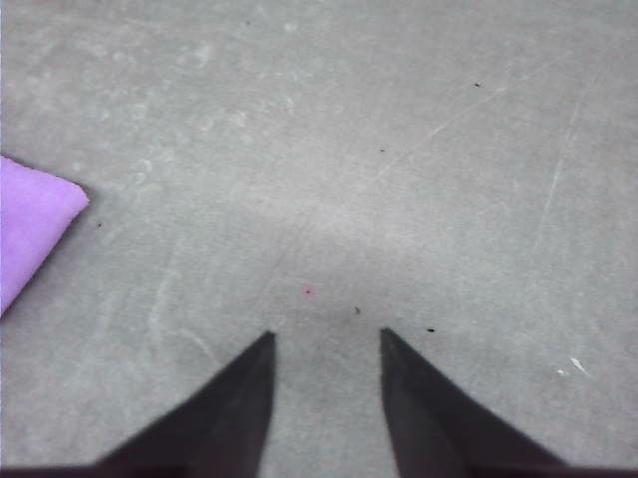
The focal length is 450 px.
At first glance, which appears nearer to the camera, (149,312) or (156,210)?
(149,312)

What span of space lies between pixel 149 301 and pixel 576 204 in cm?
34.3

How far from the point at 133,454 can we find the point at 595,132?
0.460 meters

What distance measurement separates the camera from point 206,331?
30.1 centimetres

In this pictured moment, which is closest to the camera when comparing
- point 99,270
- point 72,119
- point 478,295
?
point 99,270

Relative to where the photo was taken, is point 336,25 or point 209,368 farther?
point 336,25

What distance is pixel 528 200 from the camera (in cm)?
37.4

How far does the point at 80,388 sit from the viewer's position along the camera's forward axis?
27.9 cm

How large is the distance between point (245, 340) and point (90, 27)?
1.069 ft

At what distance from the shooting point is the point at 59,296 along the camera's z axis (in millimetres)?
302

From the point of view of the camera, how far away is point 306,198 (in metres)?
0.355

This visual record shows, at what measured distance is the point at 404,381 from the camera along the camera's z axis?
3.71 inches

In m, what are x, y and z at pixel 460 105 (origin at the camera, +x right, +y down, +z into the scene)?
(0.121, -0.122, 0.414)

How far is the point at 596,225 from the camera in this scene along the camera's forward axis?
0.370m

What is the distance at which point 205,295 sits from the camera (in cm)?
31.2

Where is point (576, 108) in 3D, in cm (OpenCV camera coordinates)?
(23.4, -12.2, 42.7)

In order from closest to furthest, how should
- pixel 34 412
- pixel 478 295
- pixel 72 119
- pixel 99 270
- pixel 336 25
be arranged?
pixel 34 412, pixel 99 270, pixel 478 295, pixel 72 119, pixel 336 25

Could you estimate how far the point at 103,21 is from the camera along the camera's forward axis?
0.417 m

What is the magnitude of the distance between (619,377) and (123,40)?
485 mm

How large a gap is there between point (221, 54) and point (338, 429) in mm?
333

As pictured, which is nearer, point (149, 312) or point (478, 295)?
point (149, 312)

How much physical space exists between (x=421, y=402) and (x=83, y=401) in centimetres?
26.2

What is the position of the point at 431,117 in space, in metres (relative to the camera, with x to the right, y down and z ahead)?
(0.093, -0.108, 0.405)
